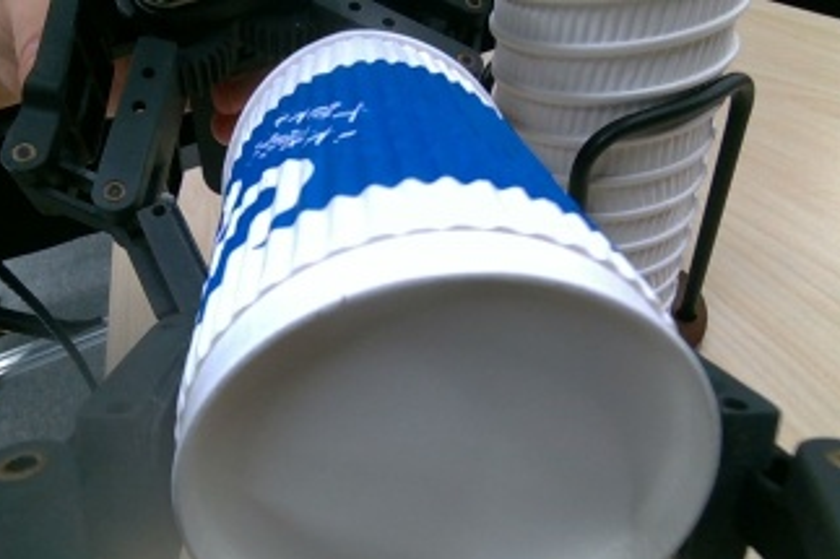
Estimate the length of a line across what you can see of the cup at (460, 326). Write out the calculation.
Actual span ~ 5.4 cm
Opposite edges: (196, 326), (672, 326)
Apparent span = 672 - 196 = 476 px
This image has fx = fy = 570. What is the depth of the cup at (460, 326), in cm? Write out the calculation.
Depth = focal length * actual span / apparent span = 570 * 5.4 / 476 = 6.5 cm
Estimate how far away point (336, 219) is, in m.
0.07
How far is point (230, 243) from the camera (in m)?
0.08
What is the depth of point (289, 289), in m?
0.06
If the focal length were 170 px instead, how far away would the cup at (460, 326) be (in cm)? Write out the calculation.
Depth = focal length * actual span / apparent span = 170 * 5.4 / 476 = 1.9 cm
